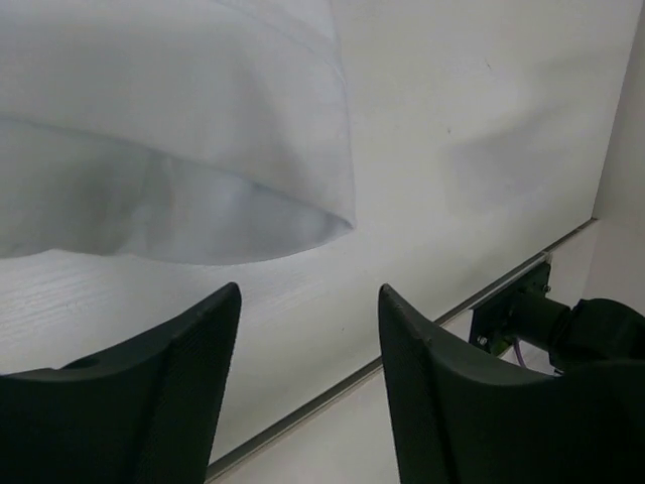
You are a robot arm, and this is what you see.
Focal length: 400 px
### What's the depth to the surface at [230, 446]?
Looks like 280 mm.

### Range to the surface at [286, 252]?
Approximately 263 mm.

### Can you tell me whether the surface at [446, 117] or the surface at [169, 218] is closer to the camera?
The surface at [169, 218], I think.

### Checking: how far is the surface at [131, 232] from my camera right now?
That's 196 mm.

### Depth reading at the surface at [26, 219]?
Roughly 168 mm from the viewpoint.

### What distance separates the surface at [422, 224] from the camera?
Somewhere near 352 mm.

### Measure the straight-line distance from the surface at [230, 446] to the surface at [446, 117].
It's about 307 mm.

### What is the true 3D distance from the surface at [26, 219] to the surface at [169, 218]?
~61 mm

